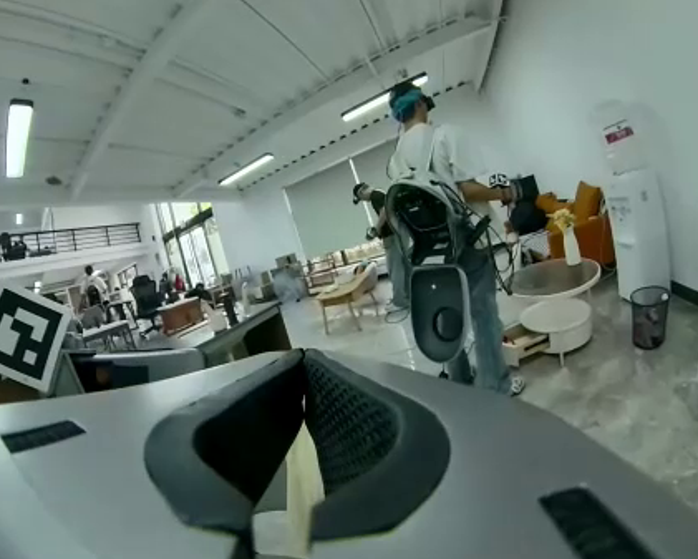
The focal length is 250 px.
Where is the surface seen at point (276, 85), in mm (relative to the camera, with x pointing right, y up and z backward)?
(-740, 2078, -2116)

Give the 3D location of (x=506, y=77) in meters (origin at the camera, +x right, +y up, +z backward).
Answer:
(2.089, 2.373, -2.305)

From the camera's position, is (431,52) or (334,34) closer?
(334,34)

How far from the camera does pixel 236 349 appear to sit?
1.760m

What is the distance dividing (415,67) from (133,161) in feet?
13.083

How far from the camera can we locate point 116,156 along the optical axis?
2065 mm

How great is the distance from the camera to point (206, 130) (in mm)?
2442

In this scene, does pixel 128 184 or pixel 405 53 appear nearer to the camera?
pixel 405 53

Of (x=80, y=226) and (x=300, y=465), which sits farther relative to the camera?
(x=80, y=226)

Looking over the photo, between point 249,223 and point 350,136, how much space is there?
2.590 meters

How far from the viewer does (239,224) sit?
4556mm

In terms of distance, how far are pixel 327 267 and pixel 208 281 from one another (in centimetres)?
231.5

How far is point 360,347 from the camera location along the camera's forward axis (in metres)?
2.361

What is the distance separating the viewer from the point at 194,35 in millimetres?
1099

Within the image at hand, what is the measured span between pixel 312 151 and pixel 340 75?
6.870 ft

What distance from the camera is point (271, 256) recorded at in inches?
185.20

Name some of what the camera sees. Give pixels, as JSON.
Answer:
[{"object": "garment", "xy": [302, 488]}]

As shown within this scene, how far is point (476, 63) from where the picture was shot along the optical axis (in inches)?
104.23
